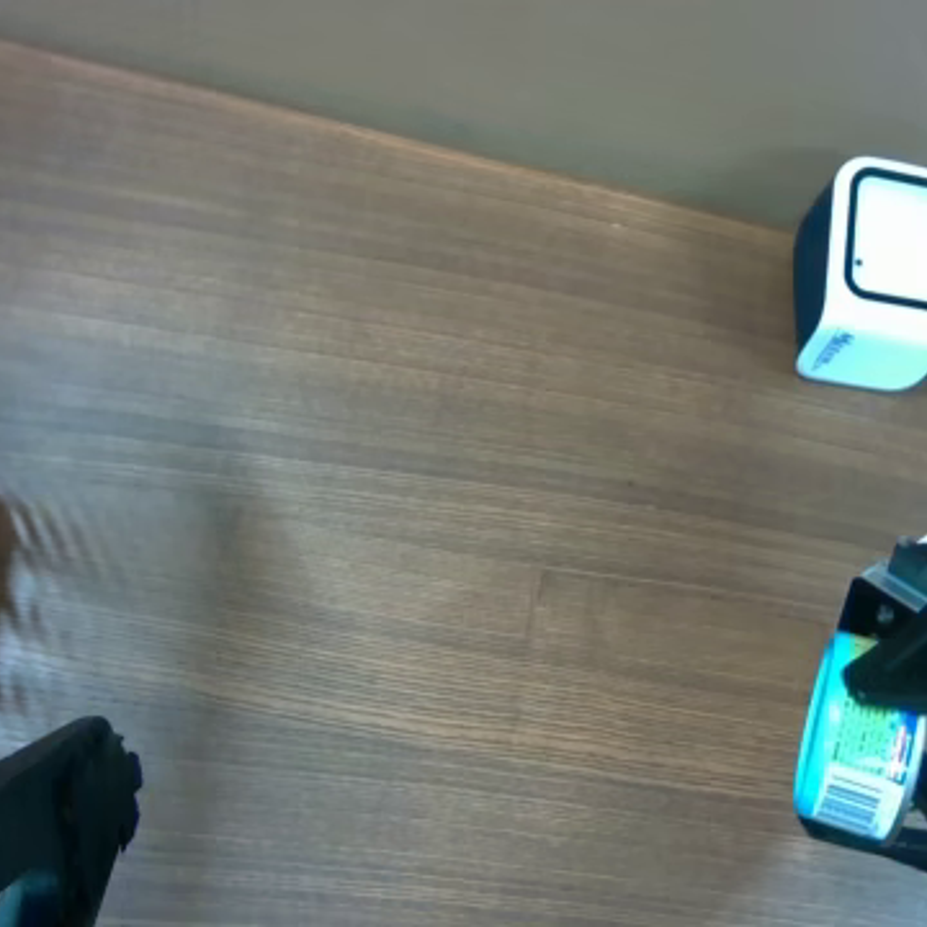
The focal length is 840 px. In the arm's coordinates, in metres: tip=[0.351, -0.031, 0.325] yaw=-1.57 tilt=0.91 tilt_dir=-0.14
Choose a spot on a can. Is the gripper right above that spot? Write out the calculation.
Can: pixel (863, 748)
Going straight down, the gripper lands at: (411, 830)
Error right in the picture ≈ 0.146 m
Error up in the picture ≈ 0.025 m
Picture right, in the arm's axes = (cos(yaw), sin(yaw)) = (cos(-1.57), sin(-1.57)) = (0.001, -1.000)
Picture up, in the arm's axes = (-sin(yaw), cos(yaw)) = (1.000, 0.001)
Move = error right × picture right + error up × picture up = 0.146 × (0.001, -1.000) + 0.025 × (1.000, 0.001) = (0.025, -0.146) m
Goal = tip + move = (0.351, -0.031) + (0.025, -0.146) = (0.376, -0.177) m
Length of the move = √(0.025² + (-0.146)²) = 0.148 m
Lined up (within 0.02 m)? 0.148 ≥ 0.02, so no
